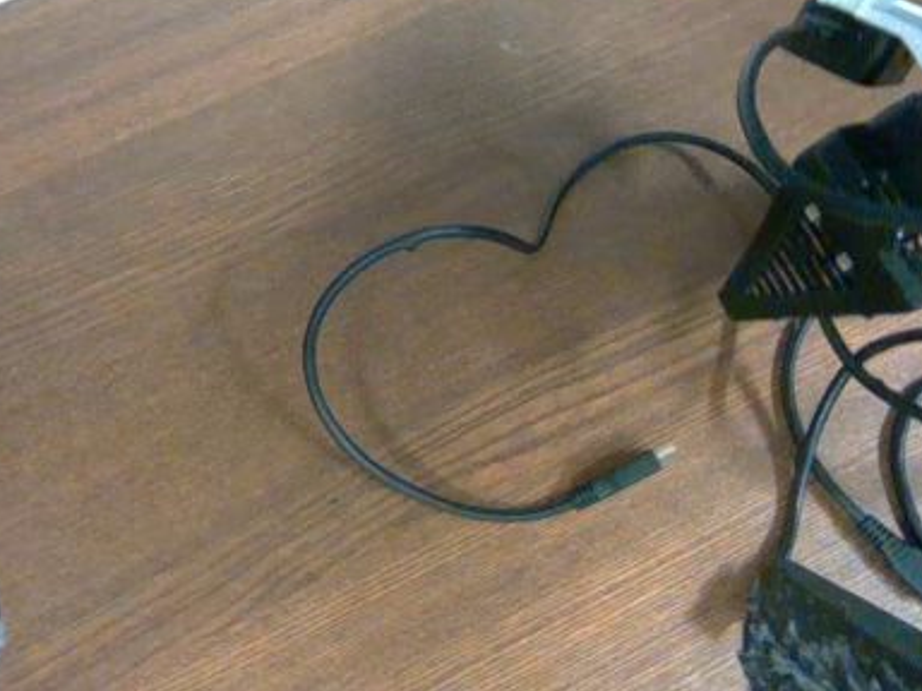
Query: Is the small plug @ column 915, row 567 right of the gripper or left of it? Answer in a sentence.
Result: To line up with the small plug @ column 915, row 567, the gripper must shift right.
Query: In gripper-forward terms, how far away is the small plug @ column 915, row 567 from the tips? Answer in a sentence.
Result: For the fingertips to be even with the small plug @ column 915, row 567, the arm must advance 18.3 centimetres.
